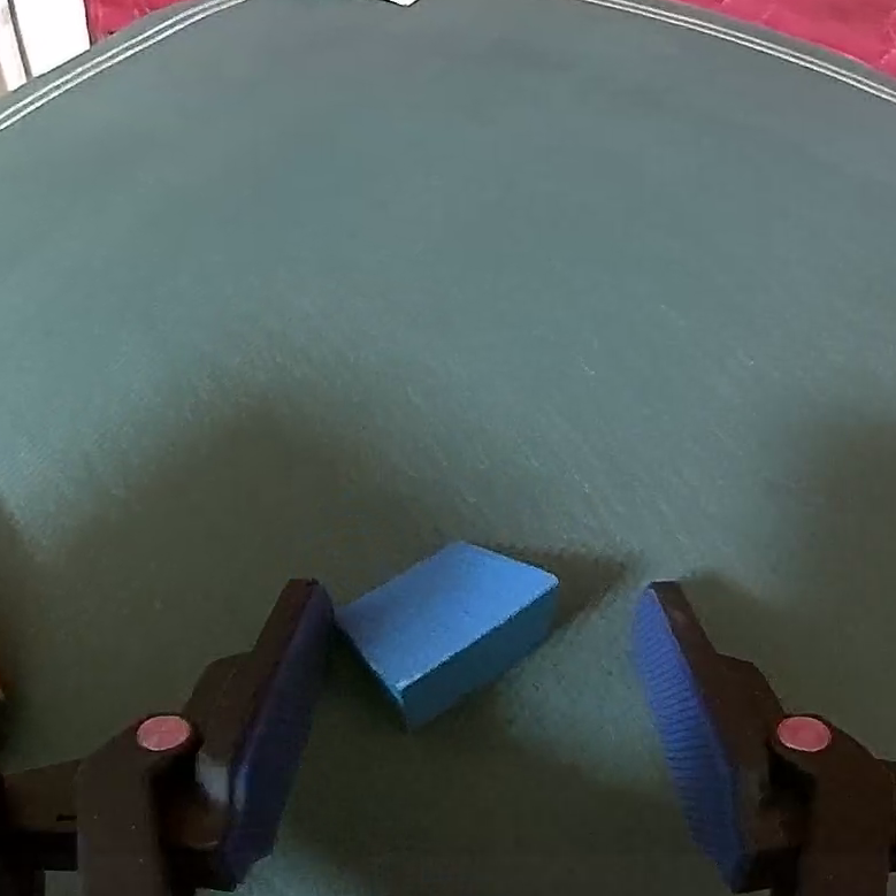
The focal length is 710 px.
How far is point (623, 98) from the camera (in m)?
0.263
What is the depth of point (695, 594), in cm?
13.0
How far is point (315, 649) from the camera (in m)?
0.107
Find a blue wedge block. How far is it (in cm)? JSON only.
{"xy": [450, 629], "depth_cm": 10.8}
